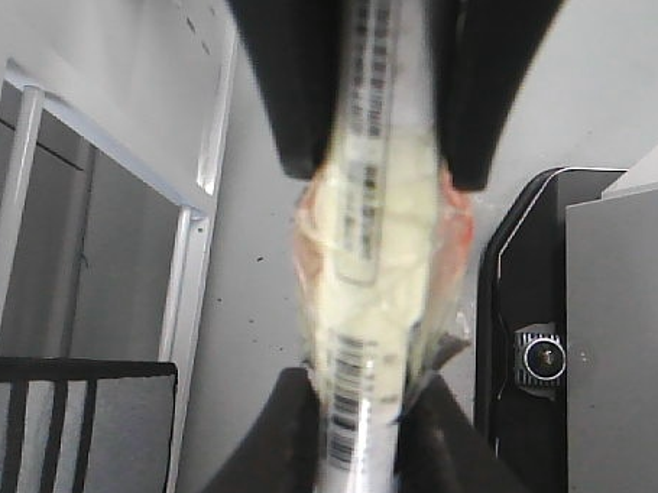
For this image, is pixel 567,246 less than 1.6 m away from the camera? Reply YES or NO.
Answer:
YES
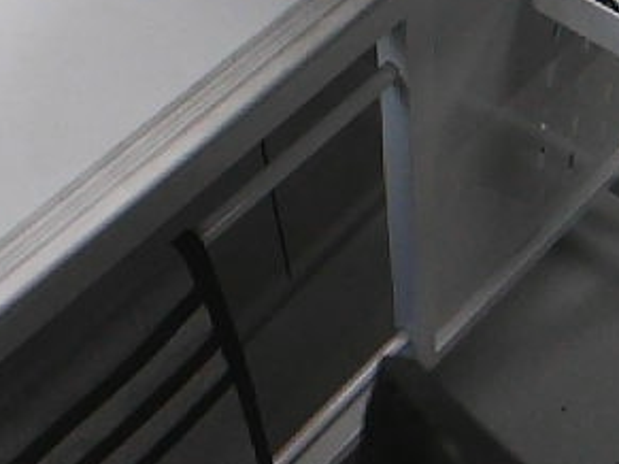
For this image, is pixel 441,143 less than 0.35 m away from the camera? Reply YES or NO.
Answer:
NO
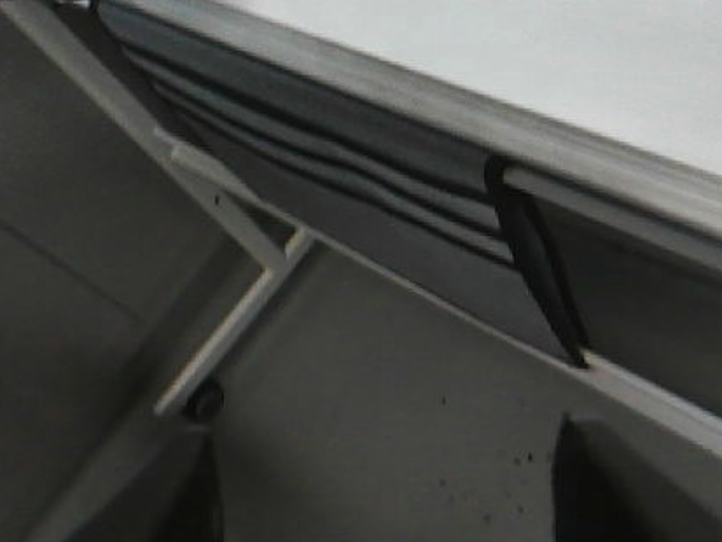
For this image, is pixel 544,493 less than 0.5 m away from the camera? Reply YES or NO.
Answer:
NO
